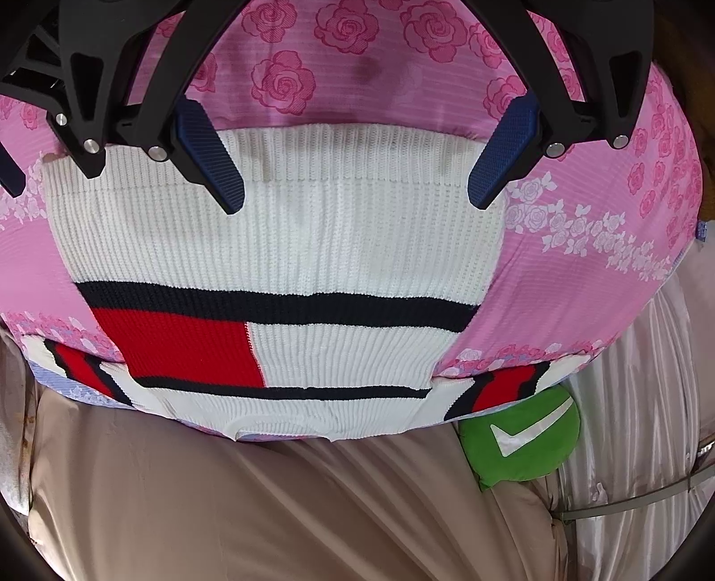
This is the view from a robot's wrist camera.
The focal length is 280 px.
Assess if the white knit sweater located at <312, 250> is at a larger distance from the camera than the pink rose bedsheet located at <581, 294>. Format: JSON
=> {"result": false}
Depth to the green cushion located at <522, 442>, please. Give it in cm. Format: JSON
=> {"result_cm": 52.3}
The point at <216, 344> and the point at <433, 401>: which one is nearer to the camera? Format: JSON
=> {"result": "point at <216, 344>"}
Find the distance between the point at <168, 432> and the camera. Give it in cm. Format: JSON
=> {"result_cm": 46.1}
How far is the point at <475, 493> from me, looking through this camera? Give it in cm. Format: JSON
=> {"result_cm": 49.9}
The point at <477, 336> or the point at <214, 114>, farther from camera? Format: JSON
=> {"result": "point at <477, 336>"}
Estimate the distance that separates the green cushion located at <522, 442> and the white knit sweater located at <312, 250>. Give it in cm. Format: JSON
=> {"result_cm": 69.3}
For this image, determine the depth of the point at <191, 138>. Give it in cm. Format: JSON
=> {"result_cm": 6.2}
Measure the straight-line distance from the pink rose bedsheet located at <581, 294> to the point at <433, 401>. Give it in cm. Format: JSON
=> {"result_cm": 25.9}
